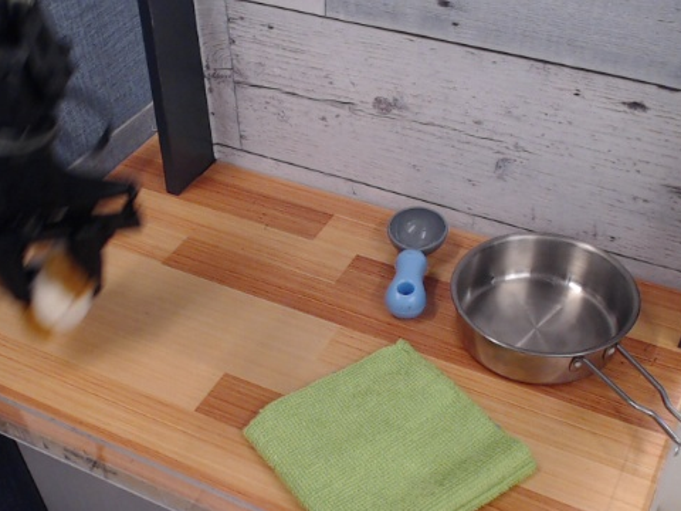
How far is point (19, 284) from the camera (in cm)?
45.6
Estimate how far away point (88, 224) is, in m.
0.443
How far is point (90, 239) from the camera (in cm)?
44.6
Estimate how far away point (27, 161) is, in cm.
40.5
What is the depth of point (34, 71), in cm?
38.2
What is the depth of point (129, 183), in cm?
44.4
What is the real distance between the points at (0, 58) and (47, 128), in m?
0.036
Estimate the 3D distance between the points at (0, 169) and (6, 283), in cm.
7.1
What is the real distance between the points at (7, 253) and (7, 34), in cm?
10.8
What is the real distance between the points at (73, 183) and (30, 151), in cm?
5.0
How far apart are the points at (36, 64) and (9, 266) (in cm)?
11.7
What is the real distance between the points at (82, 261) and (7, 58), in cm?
11.6
